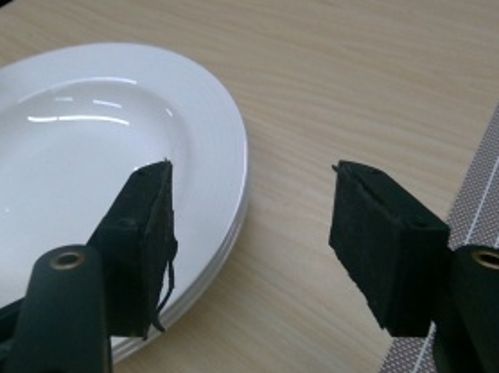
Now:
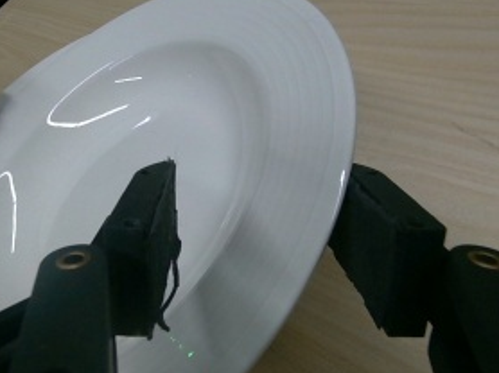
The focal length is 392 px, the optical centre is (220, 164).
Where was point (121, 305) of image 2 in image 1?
on the gripper
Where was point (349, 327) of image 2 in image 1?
[242, 327]
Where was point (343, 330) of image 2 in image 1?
[237, 329]
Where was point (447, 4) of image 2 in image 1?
[364, 99]
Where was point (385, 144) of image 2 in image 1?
[297, 195]
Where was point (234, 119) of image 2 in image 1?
[186, 154]
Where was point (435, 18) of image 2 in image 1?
[353, 108]
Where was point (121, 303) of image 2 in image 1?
on the gripper
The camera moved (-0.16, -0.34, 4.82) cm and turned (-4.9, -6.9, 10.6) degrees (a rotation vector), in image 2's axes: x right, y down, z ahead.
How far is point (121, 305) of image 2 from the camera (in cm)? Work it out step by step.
Same point in image 1: it moves with the camera, so can't triangulate
Estimated depth ≈ 7.2 cm
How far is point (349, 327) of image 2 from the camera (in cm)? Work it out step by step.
Same point in image 1: (242, 327)
Lens distortion: small
Without the rotation = (242, 327) rotated by (4.9, 6.9, -10.6) degrees = (315, 281)
Disparity in y = 281 - 327 = -46 px
Pixels from centre = 281 - 164 = 117 px
Depth = (focal length * move down - pixels from centre * move ahead) / disparity = (392 * (-0.34) - 117 * 4.82) / (-46) = (-133.28 - 563.94) / (-46) = -697.22 / (-46) = 15.2 cm
